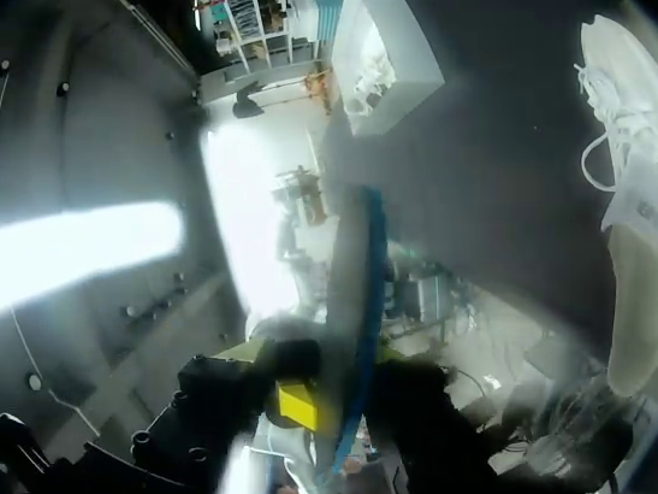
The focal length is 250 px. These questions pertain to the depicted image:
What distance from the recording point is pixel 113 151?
211.1 centimetres

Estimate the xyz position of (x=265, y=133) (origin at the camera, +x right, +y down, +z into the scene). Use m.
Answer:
(-1.159, -2.104, 4.261)

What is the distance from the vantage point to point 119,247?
90.85 inches

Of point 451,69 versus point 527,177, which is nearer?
point 527,177

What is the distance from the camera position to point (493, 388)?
1407 mm

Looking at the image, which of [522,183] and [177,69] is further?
[177,69]

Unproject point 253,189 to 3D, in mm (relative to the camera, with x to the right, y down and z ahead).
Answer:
(-1351, -1025, 4332)

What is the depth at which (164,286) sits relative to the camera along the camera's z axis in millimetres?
3257

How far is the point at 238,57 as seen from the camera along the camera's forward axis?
380.6cm

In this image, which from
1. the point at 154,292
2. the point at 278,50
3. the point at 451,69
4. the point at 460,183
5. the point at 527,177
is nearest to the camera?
the point at 527,177

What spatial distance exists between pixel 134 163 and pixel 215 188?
5.825 feet

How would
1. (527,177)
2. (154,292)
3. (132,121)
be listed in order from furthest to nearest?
(154,292) → (132,121) → (527,177)

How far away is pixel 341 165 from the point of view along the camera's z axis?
153.5 centimetres

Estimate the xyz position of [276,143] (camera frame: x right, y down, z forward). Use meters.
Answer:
(-0.951, -1.877, 4.298)

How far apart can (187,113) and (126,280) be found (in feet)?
10.73

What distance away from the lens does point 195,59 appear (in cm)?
344.6

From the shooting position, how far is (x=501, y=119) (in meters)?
0.26

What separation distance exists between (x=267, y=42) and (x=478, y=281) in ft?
16.22

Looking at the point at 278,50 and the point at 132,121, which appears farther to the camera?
the point at 278,50

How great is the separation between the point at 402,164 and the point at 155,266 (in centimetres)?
369.4

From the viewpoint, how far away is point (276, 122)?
425.4 cm

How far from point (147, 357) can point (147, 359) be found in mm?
31

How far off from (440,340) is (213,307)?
12.576 feet
